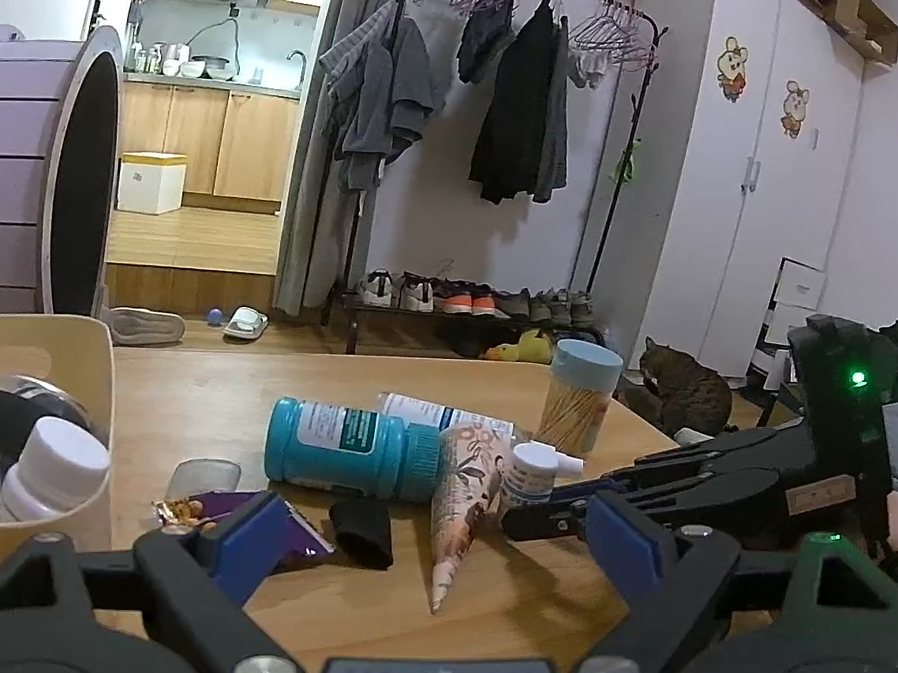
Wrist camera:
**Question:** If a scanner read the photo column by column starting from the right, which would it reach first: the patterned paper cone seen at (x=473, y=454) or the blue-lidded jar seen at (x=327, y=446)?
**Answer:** the patterned paper cone

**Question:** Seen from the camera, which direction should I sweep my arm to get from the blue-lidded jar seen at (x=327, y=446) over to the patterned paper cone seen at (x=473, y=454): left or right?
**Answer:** right

